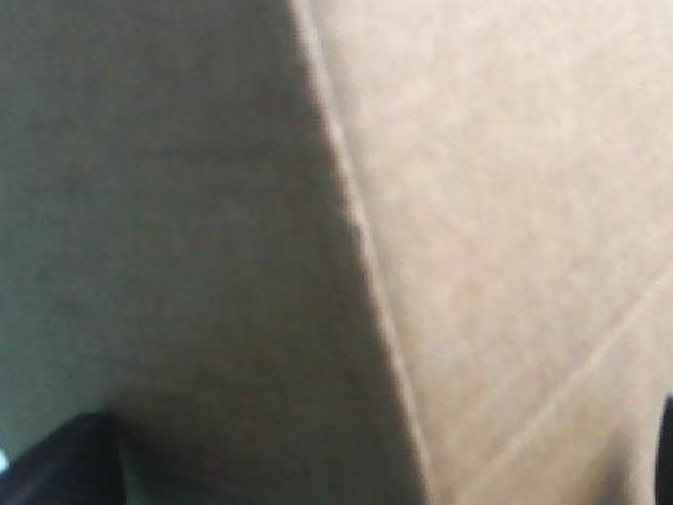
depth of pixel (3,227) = 0.118 meters
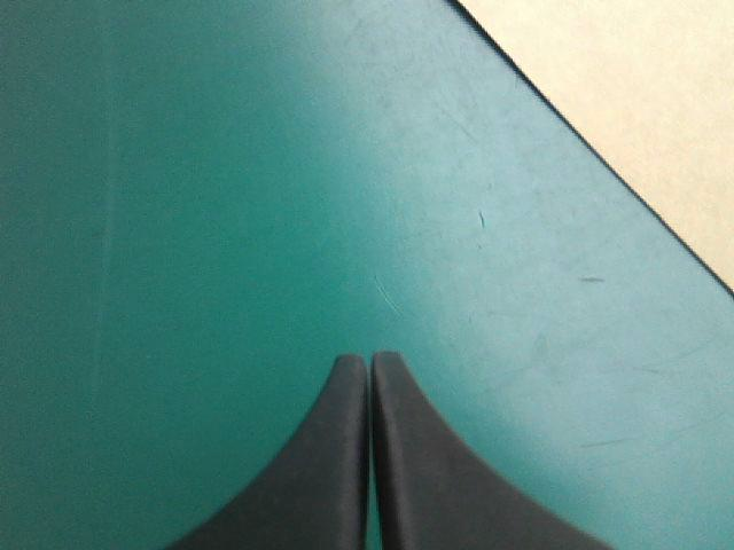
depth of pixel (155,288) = 0.279 meters
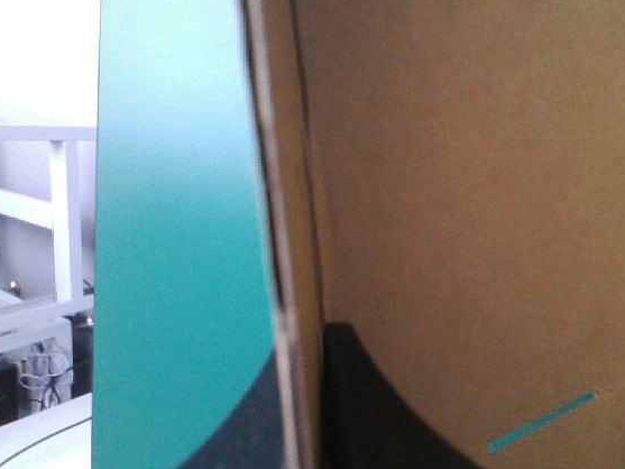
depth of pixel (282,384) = 0.091 meters
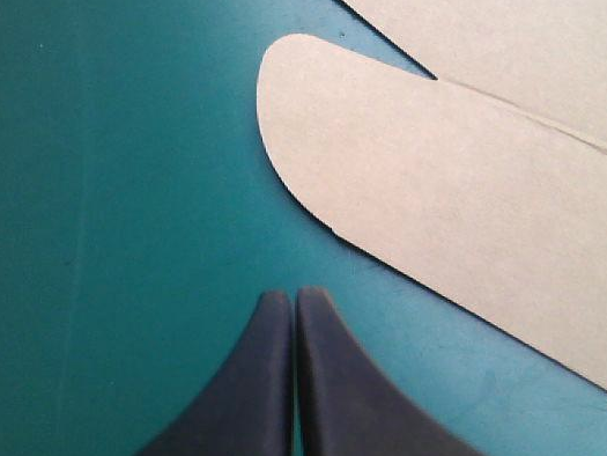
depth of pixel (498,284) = 0.265 meters
